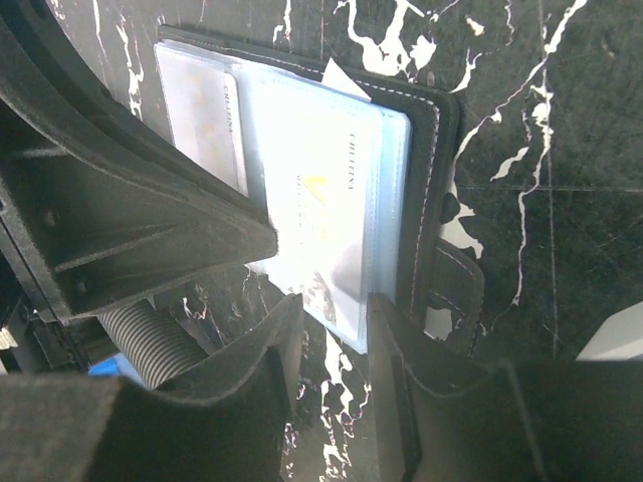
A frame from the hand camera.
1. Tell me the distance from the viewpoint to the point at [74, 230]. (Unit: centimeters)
15.0 cm
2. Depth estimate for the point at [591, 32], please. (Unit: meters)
0.080 m
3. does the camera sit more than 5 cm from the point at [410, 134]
yep
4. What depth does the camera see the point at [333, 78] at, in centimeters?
13.1 cm
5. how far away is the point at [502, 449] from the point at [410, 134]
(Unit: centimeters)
9.2 cm
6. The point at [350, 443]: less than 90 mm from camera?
nope
